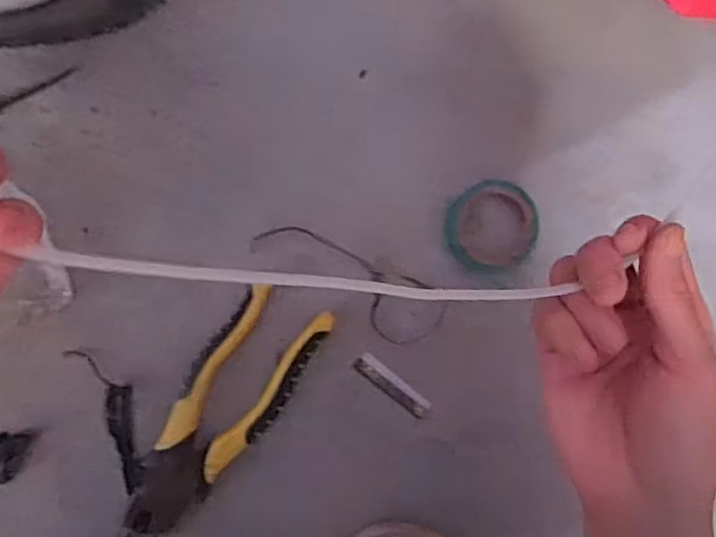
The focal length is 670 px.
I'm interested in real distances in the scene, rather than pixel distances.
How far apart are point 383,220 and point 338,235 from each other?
0.032m

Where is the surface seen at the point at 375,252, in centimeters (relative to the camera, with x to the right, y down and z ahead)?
(1.3, -1.1, 45.2)

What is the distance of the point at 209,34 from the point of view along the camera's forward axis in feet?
1.483

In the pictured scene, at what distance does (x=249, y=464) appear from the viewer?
1.476ft

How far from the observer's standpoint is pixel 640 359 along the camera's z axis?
25.4 cm

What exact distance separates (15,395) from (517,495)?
0.328 m

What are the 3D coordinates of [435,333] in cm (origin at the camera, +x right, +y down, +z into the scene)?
(5.3, 4.4, 45.3)

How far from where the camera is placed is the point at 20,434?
453mm

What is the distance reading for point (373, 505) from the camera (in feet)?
1.502

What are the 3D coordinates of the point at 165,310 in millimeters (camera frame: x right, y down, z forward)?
(-119, 26, 443)

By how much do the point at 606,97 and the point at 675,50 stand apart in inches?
2.49

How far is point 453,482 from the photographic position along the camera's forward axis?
461 mm

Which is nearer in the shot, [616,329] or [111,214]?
[616,329]

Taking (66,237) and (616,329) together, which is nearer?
(616,329)

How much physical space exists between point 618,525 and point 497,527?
0.221 meters

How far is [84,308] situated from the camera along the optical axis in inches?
17.48

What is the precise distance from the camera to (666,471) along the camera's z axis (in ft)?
0.815

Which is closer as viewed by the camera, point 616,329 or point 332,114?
point 616,329

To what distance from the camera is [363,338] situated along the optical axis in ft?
1.483

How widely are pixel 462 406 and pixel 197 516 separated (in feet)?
0.597

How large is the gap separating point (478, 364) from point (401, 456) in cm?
8.0
